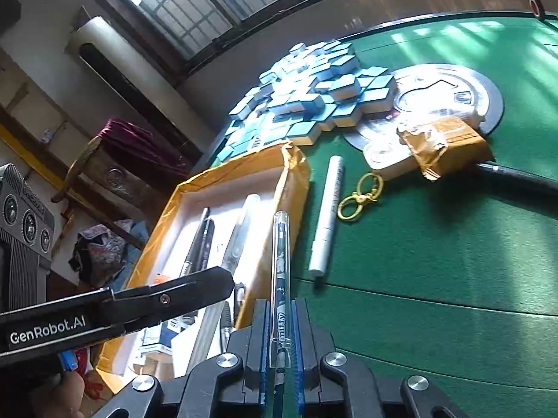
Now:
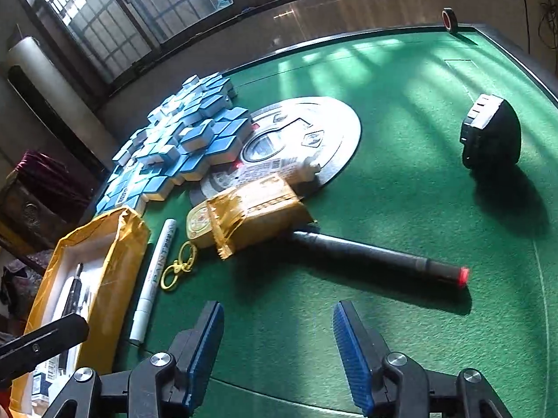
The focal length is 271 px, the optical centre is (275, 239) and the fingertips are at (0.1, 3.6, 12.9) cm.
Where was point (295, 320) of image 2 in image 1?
[498, 238]
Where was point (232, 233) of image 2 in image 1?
[437, 158]
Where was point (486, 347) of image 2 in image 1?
out of view
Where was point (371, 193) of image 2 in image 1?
[527, 142]
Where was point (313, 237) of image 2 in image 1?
[500, 168]
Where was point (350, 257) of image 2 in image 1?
[534, 186]
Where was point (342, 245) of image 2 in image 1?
[527, 176]
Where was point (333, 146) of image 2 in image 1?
[484, 104]
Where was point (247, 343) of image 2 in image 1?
[457, 261]
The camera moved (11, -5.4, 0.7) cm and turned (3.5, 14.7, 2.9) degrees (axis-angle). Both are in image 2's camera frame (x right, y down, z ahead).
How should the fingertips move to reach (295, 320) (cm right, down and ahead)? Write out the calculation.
Same point in image 1: (498, 238)
Lens distortion: too large to triangulate
Depth by eye ≈ 18.3 cm
Right of the camera ≈ 1.4 cm
Down from the camera ≈ 5.7 cm
From the fingertips = (right, down, depth) - fingertips = (1.4, 5.7, 18.3) - (0.1, 3.6, 12.9) = (1.3, 2.1, 5.4) cm
If I closed now, would that point be between the fingertips? no
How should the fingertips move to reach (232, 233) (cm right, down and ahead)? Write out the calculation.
Same point in image 1: (437, 158)
Lens distortion: too large to triangulate
Depth by eye ≈ 20.7 cm
Right of the camera = (x - centre x) · depth / focal length = (232 - 275) · 20.7 / 271 = -3.3 cm
Down from the camera = (y - centre y) · depth / focal length = (233 - 239) · 20.7 / 271 = -0.5 cm
From the fingertips = (right, down, depth) - fingertips = (-3.3, -0.5, 20.7) - (0.1, 3.6, 12.9) = (-3.4, -4.1, 7.8) cm
If I closed now, would that point be between the fingertips? no
